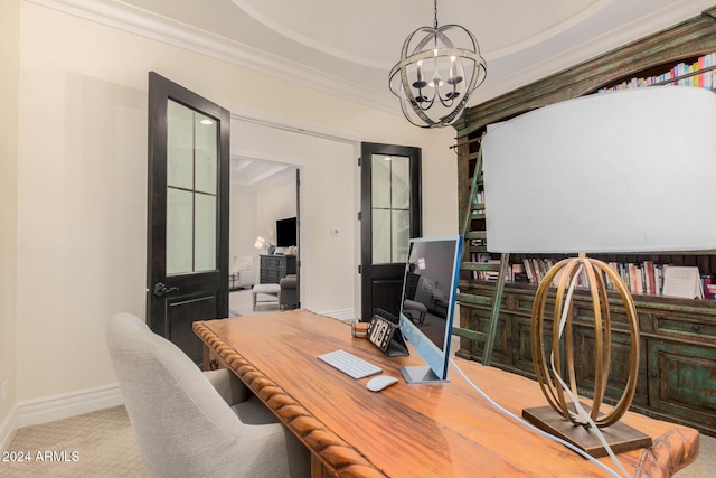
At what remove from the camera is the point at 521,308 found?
112 inches

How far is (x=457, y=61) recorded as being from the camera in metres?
1.91

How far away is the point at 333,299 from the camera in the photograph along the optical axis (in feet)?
14.5

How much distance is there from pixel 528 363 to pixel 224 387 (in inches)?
93.8

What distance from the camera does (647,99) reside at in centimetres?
58

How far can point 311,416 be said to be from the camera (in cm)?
80

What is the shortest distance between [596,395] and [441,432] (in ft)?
1.04

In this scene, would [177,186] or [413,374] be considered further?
[177,186]

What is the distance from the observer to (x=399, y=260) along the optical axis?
13.9 ft

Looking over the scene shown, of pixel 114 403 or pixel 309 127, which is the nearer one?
pixel 114 403

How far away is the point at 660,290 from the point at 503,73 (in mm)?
2432

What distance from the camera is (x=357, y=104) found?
393 centimetres

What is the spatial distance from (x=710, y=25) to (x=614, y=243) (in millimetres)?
2486

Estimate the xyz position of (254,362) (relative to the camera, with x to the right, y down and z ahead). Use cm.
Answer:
(-36, 42, 119)

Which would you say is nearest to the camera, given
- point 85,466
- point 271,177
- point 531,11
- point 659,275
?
point 85,466

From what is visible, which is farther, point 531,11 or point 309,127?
point 309,127

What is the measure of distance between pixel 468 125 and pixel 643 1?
1444 millimetres

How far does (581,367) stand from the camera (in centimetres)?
246

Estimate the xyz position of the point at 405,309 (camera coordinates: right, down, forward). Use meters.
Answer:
(0.18, 0.26, 1.29)

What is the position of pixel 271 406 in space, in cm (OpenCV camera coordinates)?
(-23, 44, 90)

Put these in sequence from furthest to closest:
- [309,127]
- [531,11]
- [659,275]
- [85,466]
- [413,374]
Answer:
[309,127], [531,11], [659,275], [85,466], [413,374]

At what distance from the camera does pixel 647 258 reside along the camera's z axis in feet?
8.20

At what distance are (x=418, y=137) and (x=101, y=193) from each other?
342cm
